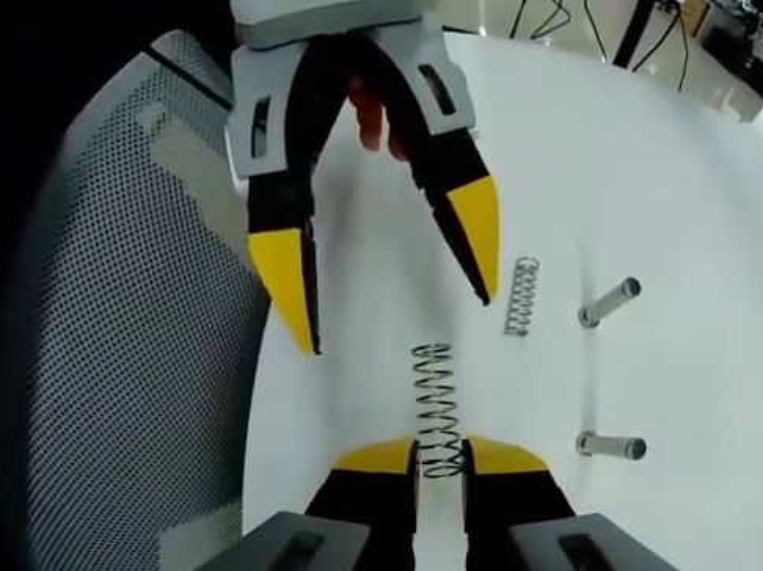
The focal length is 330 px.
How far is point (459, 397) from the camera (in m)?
0.19
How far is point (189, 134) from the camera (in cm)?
15.7
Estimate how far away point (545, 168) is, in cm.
25.8
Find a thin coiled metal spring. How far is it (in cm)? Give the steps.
Pixel: (434, 394)
Opposite edges: (416, 412), (455, 409)
Apparent size = sqrt((455 - 416)**2 + (412 - 409)**2) = 39 px
True size ~ 2.3 cm
Distance = focal length * true size / apparent size = 330 * 2.3 / 39 = 19.5 cm
